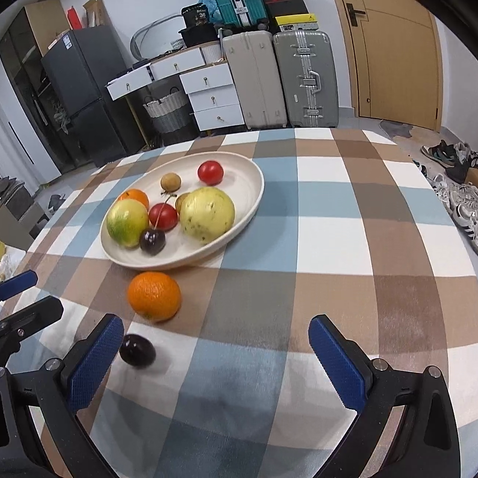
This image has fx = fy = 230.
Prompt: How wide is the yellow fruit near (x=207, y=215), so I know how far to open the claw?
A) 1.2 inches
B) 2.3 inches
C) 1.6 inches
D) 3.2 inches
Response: B

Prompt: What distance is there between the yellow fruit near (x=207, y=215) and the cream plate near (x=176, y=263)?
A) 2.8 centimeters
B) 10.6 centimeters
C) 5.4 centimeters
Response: C

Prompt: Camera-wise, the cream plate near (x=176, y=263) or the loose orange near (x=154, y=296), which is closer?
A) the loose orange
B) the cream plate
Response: A

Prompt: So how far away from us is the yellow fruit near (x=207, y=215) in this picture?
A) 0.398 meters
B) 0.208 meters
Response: B

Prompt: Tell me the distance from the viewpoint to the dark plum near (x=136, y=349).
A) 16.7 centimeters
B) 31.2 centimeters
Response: A

